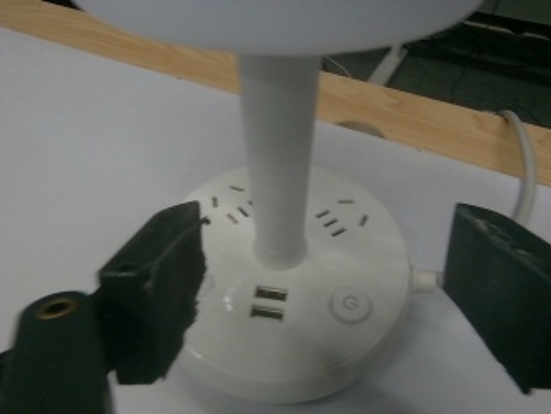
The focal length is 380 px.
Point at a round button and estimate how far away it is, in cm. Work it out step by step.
Location: (350, 299)
Edge pixels: (331, 304), (371, 304)
Apparent size = 371 - 331 = 40 px
Real size ~ 1.6 cm
Distance = focal length * real size / apparent size = 380 * 1.6 / 40 = 15.2 cm
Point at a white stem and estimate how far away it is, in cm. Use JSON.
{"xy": [278, 78], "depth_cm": 9.9}
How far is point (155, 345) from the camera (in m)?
0.071
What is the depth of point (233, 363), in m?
0.138
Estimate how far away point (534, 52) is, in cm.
172.2
